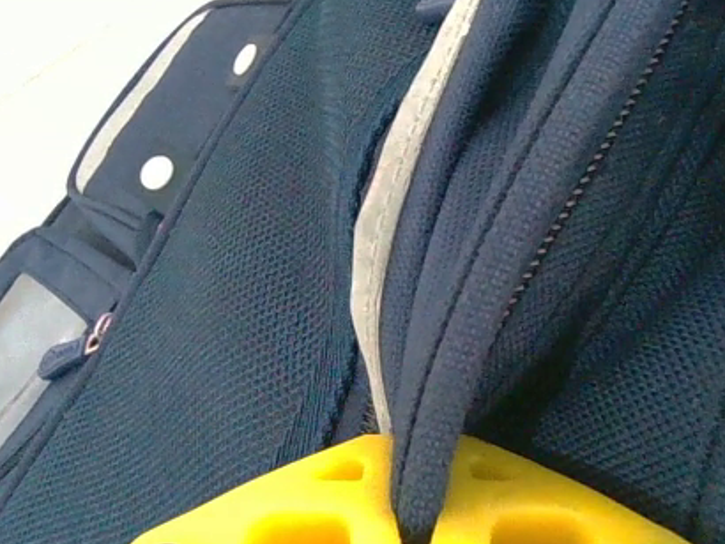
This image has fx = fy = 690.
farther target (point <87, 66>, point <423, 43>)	point <87, 66>
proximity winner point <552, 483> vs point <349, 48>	point <552, 483>
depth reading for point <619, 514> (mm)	68
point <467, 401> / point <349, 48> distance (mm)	82
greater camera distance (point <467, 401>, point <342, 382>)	point <342, 382>
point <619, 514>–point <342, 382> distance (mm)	53
